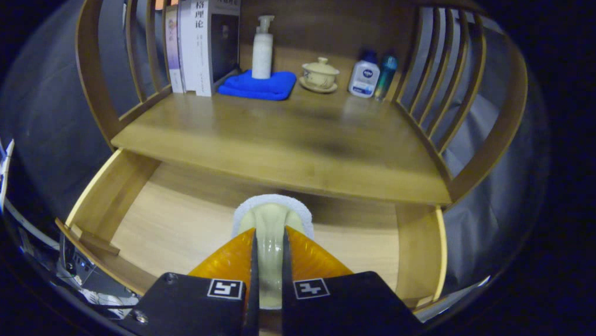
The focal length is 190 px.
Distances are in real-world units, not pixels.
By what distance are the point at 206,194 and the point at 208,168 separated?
0.12m

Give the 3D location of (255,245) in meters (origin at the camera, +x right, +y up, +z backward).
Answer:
(-0.027, -0.062, -0.117)

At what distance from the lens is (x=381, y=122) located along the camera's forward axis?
329 mm

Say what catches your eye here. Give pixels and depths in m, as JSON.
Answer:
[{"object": "folded blue cloth", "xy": [259, 85], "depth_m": 0.317}, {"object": "open drawer", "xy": [168, 222], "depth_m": 0.231}, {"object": "small white bottle", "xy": [364, 77], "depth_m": 0.363}, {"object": "saucer", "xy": [317, 90], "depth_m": 0.365}, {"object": "white pump bottle", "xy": [262, 52], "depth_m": 0.325}]

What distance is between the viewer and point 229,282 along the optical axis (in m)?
0.07

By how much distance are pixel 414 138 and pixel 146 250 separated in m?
0.51

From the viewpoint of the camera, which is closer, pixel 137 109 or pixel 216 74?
pixel 137 109

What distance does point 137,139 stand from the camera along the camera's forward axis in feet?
0.64

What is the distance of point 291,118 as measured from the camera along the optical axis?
0.28m

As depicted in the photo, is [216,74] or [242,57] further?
[242,57]

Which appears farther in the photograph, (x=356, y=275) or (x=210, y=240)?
(x=210, y=240)

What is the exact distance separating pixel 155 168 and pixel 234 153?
0.22 metres

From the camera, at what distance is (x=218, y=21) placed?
0.694 feet

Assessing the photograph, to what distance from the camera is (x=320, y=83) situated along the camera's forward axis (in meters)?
0.35

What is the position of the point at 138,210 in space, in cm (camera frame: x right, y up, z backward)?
(-26.5, -9.2, -22.6)

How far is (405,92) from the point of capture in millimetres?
370

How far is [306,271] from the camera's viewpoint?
0.09 meters

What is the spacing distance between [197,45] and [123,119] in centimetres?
19.7
